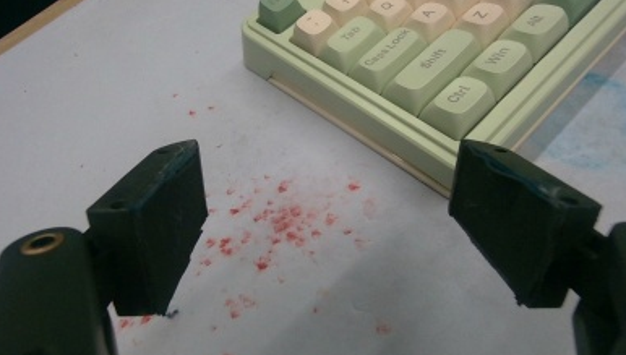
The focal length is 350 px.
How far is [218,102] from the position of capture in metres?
0.204

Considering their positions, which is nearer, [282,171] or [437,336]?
[437,336]

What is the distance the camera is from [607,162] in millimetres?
131

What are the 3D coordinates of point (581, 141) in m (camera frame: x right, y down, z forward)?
(0.105, -0.014, 0.137)

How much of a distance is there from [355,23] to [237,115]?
0.078 m

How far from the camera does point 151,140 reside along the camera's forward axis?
7.87 inches

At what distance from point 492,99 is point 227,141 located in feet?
0.406

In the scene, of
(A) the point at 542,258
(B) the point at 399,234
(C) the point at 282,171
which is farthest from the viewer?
(C) the point at 282,171

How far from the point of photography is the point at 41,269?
0.062m

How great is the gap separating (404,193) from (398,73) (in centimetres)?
4.9

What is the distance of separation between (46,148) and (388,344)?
0.233 m

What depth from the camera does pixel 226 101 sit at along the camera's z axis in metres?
0.203

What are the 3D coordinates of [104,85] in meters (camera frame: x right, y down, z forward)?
(-0.144, -0.064, 0.243)

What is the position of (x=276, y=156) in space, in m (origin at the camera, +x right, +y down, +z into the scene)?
(-0.018, -0.010, 0.171)

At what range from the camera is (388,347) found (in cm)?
11.6

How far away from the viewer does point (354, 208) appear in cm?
14.6

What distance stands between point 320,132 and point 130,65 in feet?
0.533

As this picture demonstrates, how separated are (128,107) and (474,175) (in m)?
0.210

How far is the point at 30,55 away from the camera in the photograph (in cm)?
29.6

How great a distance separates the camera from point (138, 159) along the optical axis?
0.194 m

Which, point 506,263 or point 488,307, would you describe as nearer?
point 506,263

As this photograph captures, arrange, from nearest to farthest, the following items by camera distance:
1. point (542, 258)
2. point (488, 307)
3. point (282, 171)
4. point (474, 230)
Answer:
point (542, 258) → point (474, 230) → point (488, 307) → point (282, 171)

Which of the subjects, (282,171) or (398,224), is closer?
(398,224)
